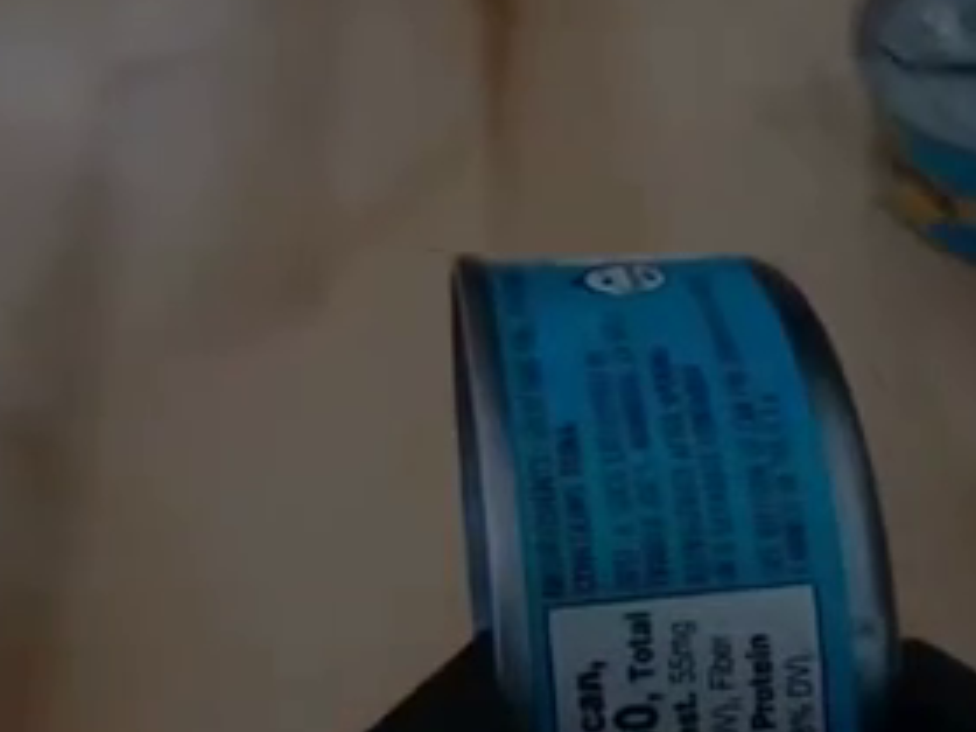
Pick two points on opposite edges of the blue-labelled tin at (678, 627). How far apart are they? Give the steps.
True span ≈ 3.4 cm
Opposite edges: (494, 649), (890, 602)
Apparent span = √((890 − 494)² + (649 − 602)²) = 399 px
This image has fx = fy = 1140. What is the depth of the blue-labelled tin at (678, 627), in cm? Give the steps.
Depth = focal length × true span ÷ apparent span = 1140 × 3.4 ÷ 399 = 9.7 cm
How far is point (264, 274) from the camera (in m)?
0.31
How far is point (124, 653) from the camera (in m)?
0.25
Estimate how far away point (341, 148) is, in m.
0.33
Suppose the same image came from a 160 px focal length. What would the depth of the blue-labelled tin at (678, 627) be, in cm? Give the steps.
Depth = focal length × true span ÷ apparent span = 160 × 3.4 ÷ 399 = 1.4 cm
